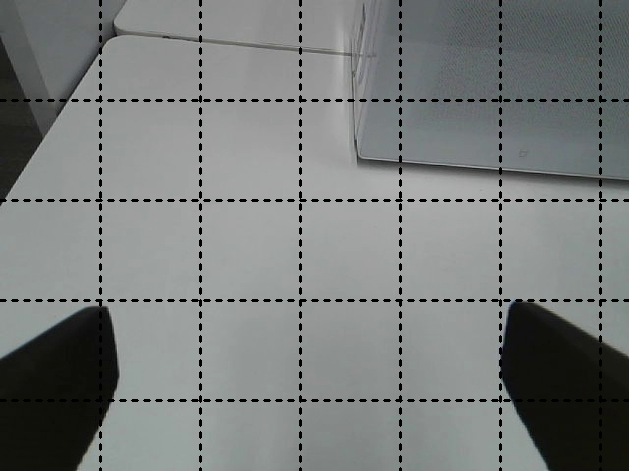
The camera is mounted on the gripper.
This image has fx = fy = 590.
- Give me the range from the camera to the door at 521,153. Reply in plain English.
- The door at 521,153 has a depth from the camera of 0.408 metres.
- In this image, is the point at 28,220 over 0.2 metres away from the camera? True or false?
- true
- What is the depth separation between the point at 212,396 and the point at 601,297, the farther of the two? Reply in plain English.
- The point at 601,297 sits deeper in the scene than the point at 212,396, by 0.063 metres.
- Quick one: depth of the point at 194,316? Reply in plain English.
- The distance from the camera to the point at 194,316 is 0.325 metres.
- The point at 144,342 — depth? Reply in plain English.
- Looking through the camera, the point at 144,342 is about 0.311 metres away.
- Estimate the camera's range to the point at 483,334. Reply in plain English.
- The distance from the camera to the point at 483,334 is 0.330 metres.
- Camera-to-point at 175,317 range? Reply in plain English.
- The camera sees the point at 175,317 at a depth of 0.323 metres.
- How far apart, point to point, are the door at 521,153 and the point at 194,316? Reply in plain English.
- The door at 521,153 and the point at 194,316 are 0.243 metres apart.
